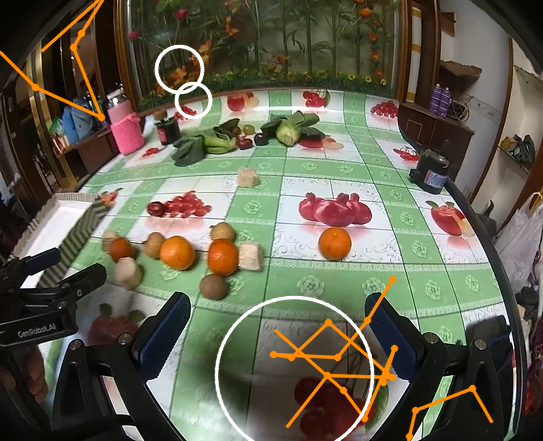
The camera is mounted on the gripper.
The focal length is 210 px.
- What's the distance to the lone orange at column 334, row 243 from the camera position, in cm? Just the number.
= 17.8
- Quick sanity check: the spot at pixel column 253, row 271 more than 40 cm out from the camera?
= no
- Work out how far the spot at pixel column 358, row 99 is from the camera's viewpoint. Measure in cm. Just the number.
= 42.6
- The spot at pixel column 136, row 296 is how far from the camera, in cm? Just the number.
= 16.5
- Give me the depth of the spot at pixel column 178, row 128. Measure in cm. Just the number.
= 42.3
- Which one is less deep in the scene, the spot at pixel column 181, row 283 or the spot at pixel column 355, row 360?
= spot at pixel column 355, row 360
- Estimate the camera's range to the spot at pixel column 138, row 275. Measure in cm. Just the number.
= 17.3
